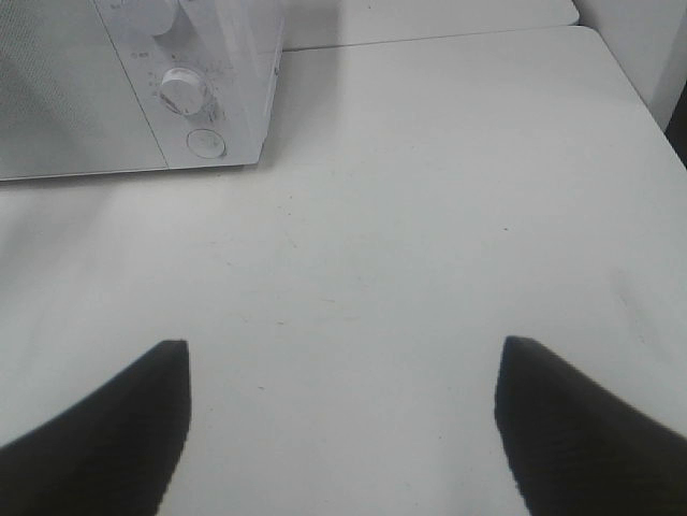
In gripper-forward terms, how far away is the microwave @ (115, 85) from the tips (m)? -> 0.390
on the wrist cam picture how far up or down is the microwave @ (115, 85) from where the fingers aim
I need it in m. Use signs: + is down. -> -0.028
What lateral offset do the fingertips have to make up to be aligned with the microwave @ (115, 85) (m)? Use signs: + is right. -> -0.191
